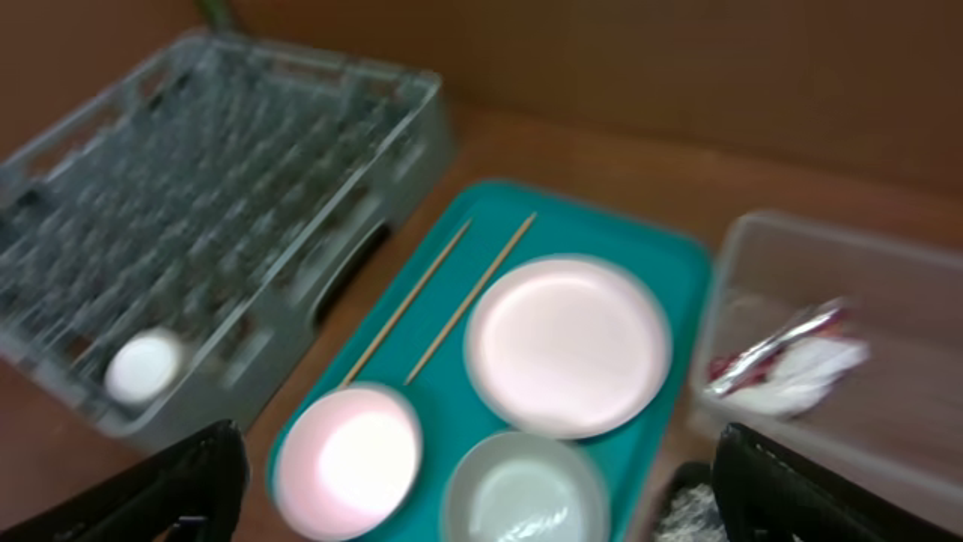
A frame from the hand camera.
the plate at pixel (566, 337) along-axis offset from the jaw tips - 336 mm
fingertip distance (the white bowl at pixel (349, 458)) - 369 mm
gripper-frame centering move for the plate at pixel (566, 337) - right by 85 mm, down by 189 mm
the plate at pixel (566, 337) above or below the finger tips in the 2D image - above
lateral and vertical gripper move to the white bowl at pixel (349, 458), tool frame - left by 112 mm, down by 254 mm
